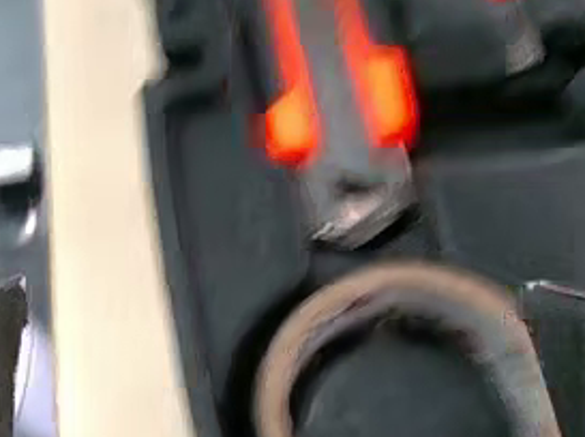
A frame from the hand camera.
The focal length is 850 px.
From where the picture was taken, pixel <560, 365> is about 99 mm away.
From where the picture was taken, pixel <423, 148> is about 181 mm away.
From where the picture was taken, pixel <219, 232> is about 157 mm away.
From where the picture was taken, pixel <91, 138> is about 195 mm away.
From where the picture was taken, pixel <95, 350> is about 165 mm away.
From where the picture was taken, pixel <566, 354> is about 97 mm away.
